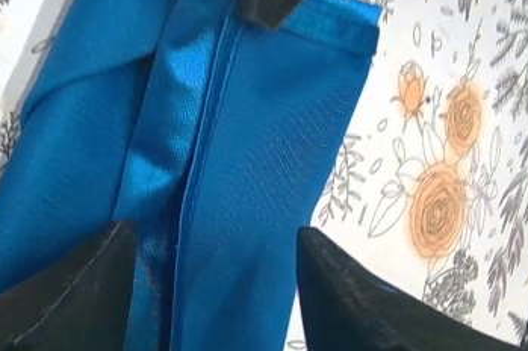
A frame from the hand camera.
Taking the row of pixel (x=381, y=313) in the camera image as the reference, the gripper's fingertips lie above it.
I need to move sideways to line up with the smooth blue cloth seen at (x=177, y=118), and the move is 0.9 centimetres left.
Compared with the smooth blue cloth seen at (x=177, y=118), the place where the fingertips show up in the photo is lower.
